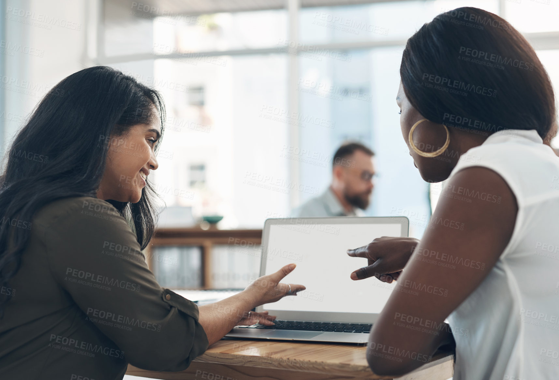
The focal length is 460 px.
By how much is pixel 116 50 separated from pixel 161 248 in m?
1.97

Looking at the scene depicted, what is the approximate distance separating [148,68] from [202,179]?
1.20 m

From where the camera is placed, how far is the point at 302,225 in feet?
4.38

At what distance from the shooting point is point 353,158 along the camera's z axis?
3.38m

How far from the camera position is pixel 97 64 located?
14.2 ft

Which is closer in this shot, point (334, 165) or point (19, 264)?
point (19, 264)

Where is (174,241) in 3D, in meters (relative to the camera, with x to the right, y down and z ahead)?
(-0.86, 0.42, 3.78)

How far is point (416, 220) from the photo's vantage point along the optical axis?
3795 millimetres

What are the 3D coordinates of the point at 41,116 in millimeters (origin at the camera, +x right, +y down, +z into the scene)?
(-521, -160, 1003)

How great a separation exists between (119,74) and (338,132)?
3.05 meters

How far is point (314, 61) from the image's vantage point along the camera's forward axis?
13.2 feet

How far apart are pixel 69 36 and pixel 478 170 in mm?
4049

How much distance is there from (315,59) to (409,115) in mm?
3243

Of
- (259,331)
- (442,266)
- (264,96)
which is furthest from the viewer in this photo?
(264,96)

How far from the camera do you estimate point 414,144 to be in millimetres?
917

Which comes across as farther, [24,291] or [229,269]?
[229,269]

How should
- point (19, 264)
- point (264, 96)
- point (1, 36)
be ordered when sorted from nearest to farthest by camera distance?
point (19, 264) → point (1, 36) → point (264, 96)

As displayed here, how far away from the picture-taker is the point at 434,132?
88 cm

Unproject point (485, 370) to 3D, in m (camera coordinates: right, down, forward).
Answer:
(0.35, 0.31, 0.77)

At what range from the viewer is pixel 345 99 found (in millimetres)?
3971

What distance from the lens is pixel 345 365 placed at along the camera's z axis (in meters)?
0.74

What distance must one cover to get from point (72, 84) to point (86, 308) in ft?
1.67
